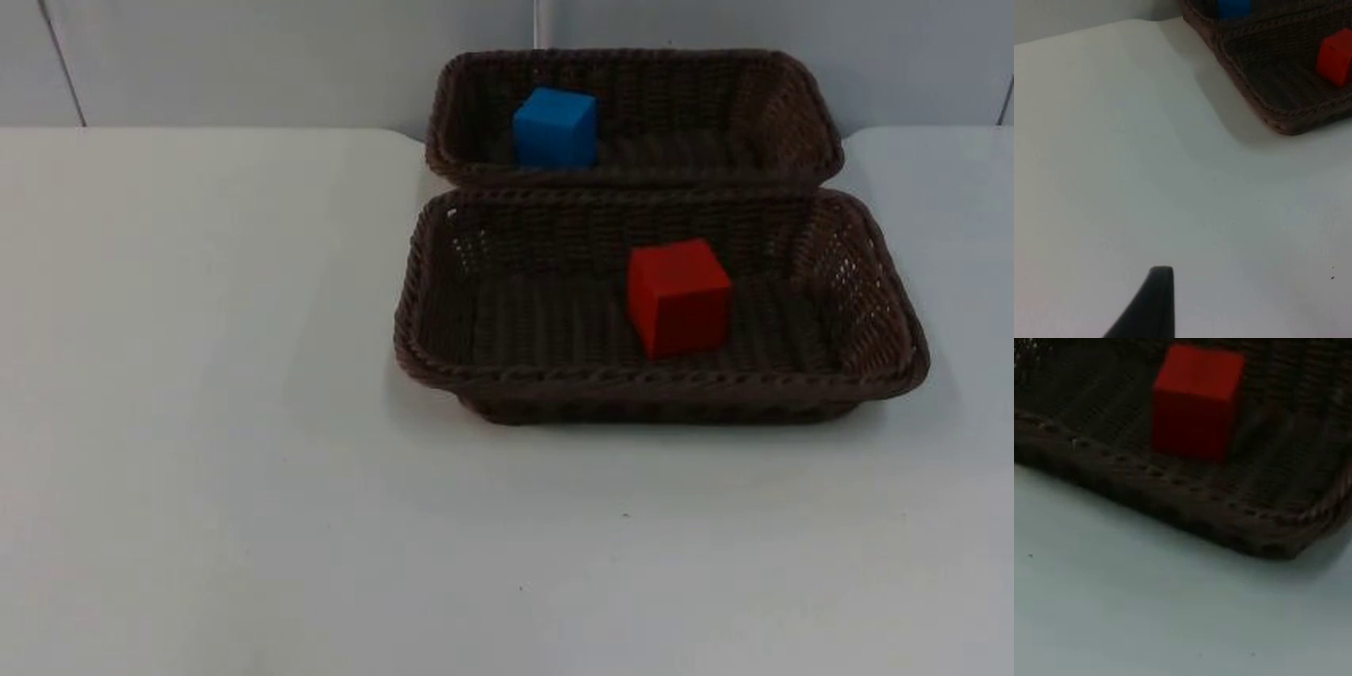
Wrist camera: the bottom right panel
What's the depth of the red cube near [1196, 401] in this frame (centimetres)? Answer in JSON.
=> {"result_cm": 53.4}
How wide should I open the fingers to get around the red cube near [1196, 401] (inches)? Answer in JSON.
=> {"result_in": 2.0}
